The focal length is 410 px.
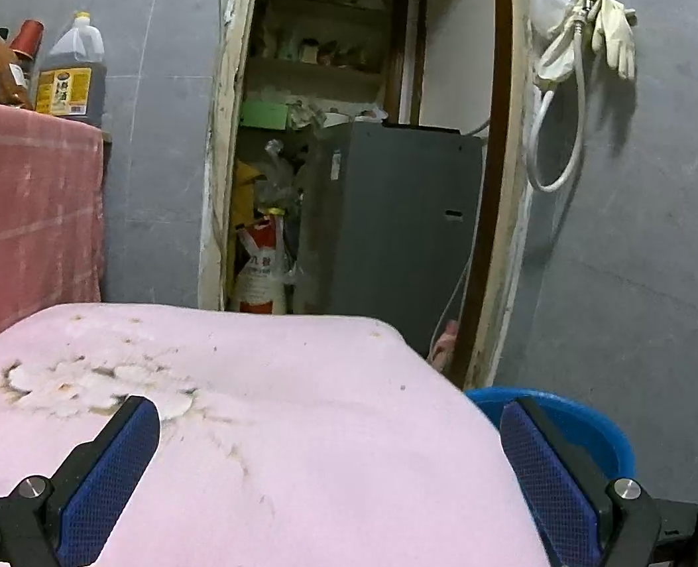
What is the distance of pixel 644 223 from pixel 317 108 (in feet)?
5.534

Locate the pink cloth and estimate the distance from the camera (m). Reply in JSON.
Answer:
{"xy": [297, 434], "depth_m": 0.255}

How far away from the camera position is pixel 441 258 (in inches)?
53.31

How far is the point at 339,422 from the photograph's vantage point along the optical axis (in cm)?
27.8

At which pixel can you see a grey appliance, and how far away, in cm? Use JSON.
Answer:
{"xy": [390, 215], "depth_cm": 125.8}

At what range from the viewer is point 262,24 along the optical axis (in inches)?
69.19

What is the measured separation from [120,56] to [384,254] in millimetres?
941

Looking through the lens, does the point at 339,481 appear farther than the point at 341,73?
No

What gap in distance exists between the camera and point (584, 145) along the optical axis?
847 millimetres

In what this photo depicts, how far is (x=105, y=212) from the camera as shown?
704 mm

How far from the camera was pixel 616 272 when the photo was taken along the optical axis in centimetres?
76.4

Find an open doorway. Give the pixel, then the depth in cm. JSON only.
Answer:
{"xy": [364, 135], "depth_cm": 115.9}

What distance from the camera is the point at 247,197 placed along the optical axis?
1.669m

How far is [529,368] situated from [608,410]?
304mm

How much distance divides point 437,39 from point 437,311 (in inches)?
50.59

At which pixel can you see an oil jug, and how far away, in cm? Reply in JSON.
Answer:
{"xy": [69, 69], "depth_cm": 53.7}

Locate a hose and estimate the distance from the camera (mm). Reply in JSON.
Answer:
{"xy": [581, 101], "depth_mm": 760}

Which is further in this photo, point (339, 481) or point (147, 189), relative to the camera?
point (147, 189)

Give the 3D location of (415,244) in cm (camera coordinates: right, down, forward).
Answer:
(21.9, -12.7, 131.3)

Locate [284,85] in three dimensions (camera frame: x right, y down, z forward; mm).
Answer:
(-322, -1011, 1890)

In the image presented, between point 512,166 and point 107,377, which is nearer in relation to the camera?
point 107,377

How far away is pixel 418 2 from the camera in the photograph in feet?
5.864
